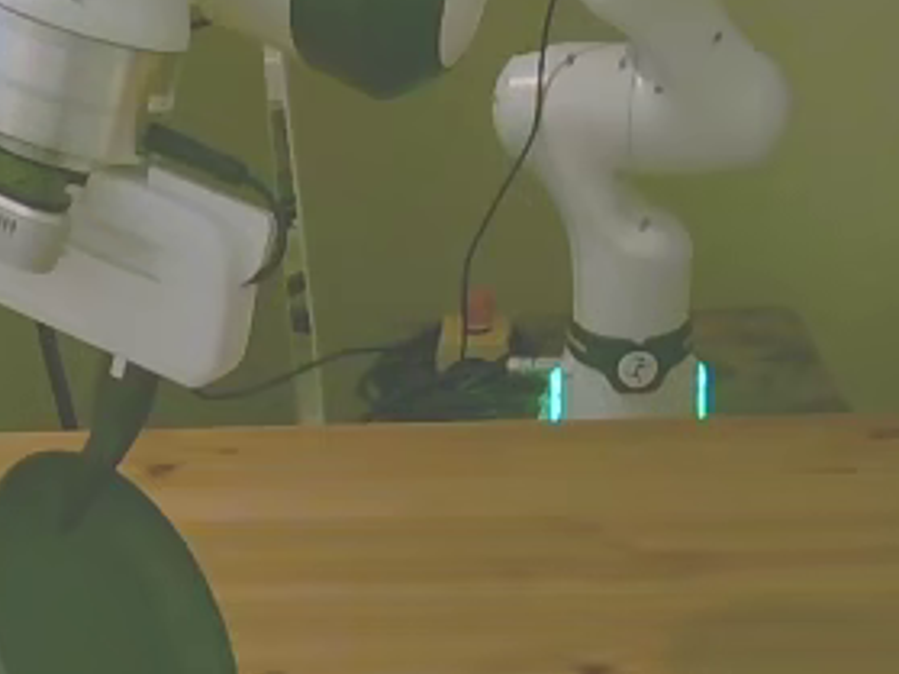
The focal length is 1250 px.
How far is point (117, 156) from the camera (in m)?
0.500
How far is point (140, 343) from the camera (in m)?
0.527
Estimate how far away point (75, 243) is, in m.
0.520
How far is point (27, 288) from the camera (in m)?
0.533
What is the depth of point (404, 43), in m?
0.514
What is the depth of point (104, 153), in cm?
49.6
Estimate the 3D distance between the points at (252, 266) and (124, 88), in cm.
8.3
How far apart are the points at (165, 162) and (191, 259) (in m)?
0.042
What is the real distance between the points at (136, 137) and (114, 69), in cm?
3.0
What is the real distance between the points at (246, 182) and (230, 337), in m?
0.065
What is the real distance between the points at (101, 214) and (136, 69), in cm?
6.2
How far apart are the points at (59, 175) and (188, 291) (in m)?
0.068
